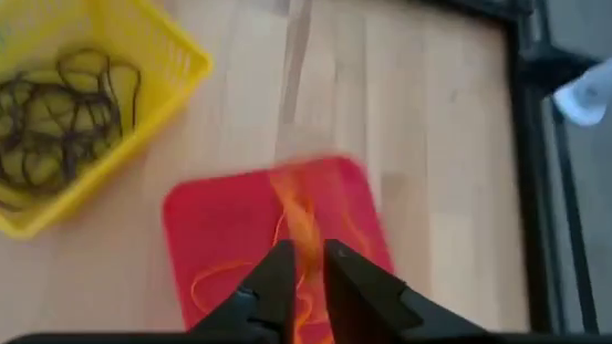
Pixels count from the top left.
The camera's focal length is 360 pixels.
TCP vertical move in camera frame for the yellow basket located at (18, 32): up
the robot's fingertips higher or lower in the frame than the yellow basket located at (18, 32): lower
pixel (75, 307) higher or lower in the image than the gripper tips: lower
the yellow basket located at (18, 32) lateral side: left
